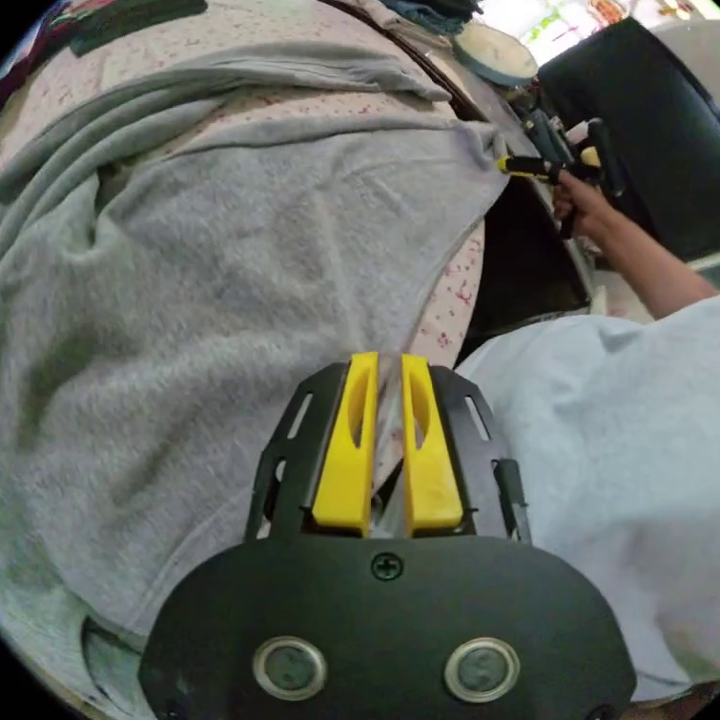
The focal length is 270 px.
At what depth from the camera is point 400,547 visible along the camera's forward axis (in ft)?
0.16

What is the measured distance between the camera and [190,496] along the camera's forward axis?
0.13 meters

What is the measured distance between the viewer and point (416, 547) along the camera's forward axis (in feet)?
0.16

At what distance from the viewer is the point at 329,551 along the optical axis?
49 millimetres
